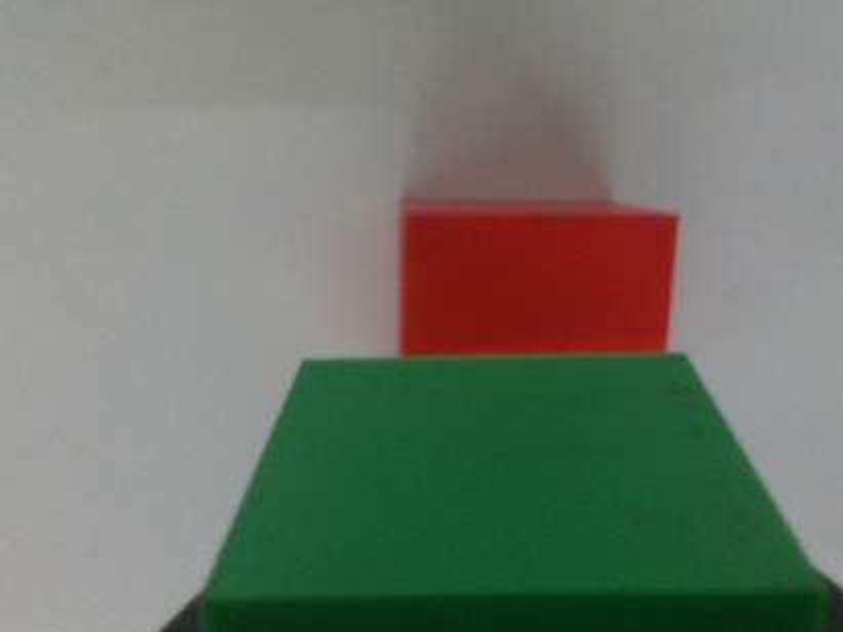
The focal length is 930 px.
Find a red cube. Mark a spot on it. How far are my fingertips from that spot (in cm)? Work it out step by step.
Where the fingertips would meet: at (498, 597), depth ~ 11.9 cm
Red cube: at (534, 278), depth ~ 16.8 cm
Forward = object depth - fingertip depth = 16.8 - 11.9 = 4.9 cm
Right of the fingertips ~ 0.8 cm
Down from the fingertips ~ -4.6 cm
Straight-line distance = sqrt(forward**2 + right**2 + down**2) = sqrt(4.9**2 + 0.8**2 + (-4.6)**2) = 6.8 cm
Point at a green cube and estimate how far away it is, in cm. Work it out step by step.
Pixel: (511, 567)
Edges: (224, 546), (796, 546)
Size in pixels = 796 - 224 = 572 px
Real size ~ 5.5 cm
Depth = focal length * real size / size in pixels = 930 * 5.5 / 572 = 8.9 cm
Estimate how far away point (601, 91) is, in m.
0.206
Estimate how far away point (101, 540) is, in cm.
22.2
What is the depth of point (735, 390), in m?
0.223
